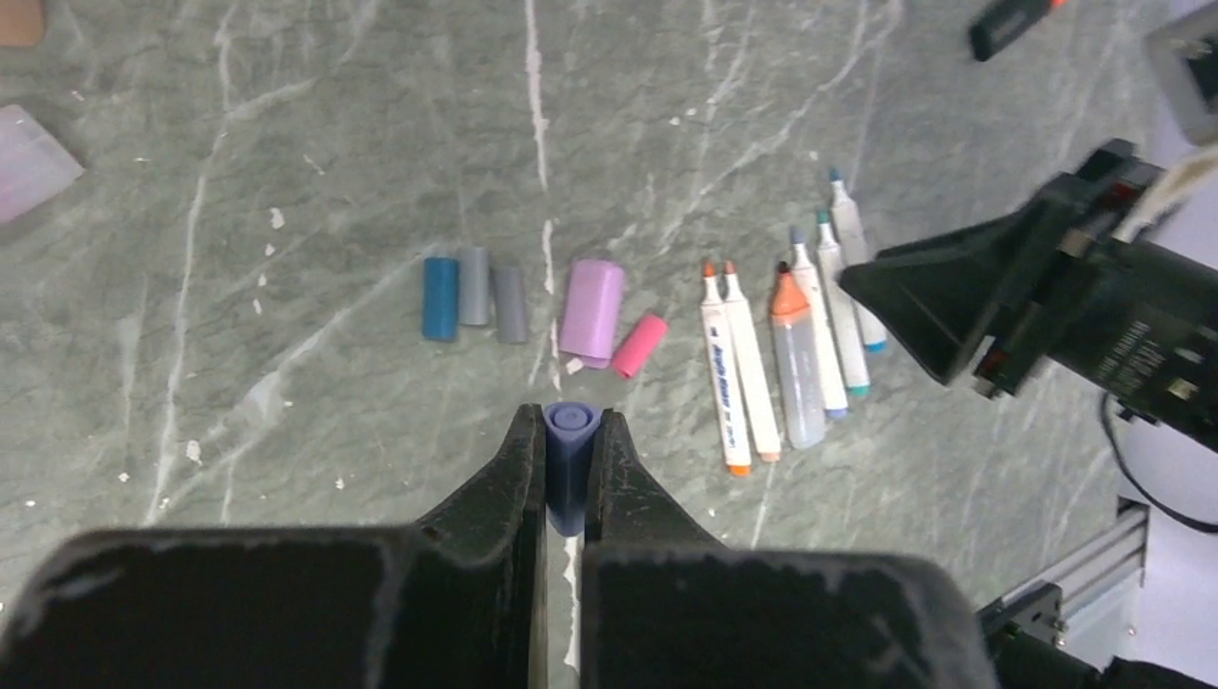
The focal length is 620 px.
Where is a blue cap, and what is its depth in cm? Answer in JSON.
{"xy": [437, 266], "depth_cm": 23.2}
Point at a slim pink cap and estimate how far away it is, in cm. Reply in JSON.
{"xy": [632, 355], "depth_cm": 27.8}
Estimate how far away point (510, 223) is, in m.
0.252
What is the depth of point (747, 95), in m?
0.305
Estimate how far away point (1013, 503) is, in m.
0.498
